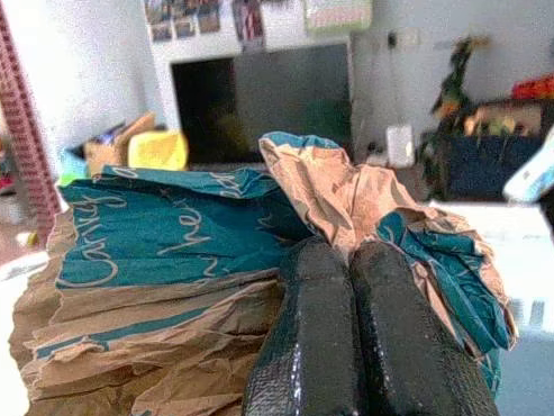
### depth of the surface at <52, 263>
0.123m

### Which object, the surface at <146, 350> or the surface at <543, 172>, has more distance to the camera?
the surface at <543, 172>

### How far would I have to move to get from the surface at <147, 263> to the surface at <279, 170> in a straight line?
0.040m

### The surface at <461, 318> is less than 0.05m from camera, true? Yes or no?
no

